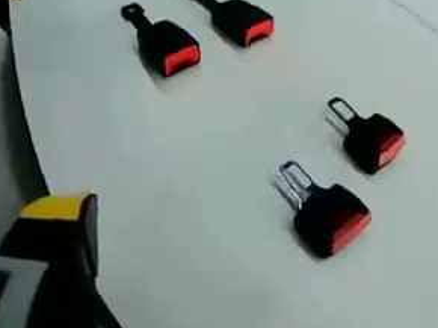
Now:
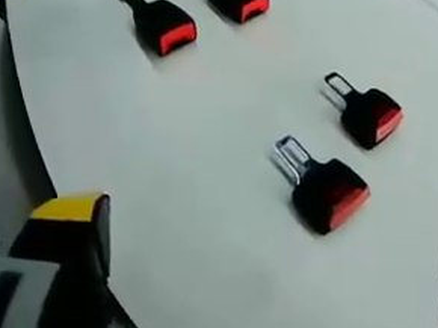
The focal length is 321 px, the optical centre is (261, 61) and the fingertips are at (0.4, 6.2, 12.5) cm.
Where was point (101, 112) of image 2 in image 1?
[103, 131]
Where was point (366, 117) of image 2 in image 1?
[368, 142]
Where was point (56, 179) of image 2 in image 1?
[52, 189]
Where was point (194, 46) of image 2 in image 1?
[197, 68]
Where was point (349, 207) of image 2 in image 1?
[350, 232]
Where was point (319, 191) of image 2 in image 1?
[321, 216]
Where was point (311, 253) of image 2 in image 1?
[312, 276]
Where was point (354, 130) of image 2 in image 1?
[356, 155]
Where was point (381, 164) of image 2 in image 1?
[384, 188]
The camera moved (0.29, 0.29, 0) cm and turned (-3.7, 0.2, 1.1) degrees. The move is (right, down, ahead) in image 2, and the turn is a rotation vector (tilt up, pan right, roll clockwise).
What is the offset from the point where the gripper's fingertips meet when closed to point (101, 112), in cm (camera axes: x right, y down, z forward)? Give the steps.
Same point in image 1: (103, 131)
Lens distortion: too large to triangulate
Depth by eye ~ 27.4 cm
Right of the camera ~ -15.1 cm
Down from the camera ~ 4.8 cm
From the fingertips = (right, down, depth) - fingertips = (-15.1, 4.8, 27.4) - (0.4, 6.2, 12.5) = (-15.5, -1.4, 14.9) cm
Would the fingertips close on that exact spot? no
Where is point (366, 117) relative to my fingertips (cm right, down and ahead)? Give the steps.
Same point in image 1: (368, 142)
Lens distortion: small
Without the rotation = (368, 142) rotated by (3.7, -0.2, -1.1) degrees = (367, 118)
Shift in x = 367 - 366 = 1 px, too small to triangulate
Depth by eye ~ 27.1 cm
Right of the camera ~ 9.2 cm
Down from the camera ~ 4.9 cm
From the fingertips = (right, down, depth) - fingertips = (9.2, 4.9, 27.1) - (0.4, 6.2, 12.5) = (8.8, -1.3, 14.6) cm
Would the fingertips close on that exact spot? no
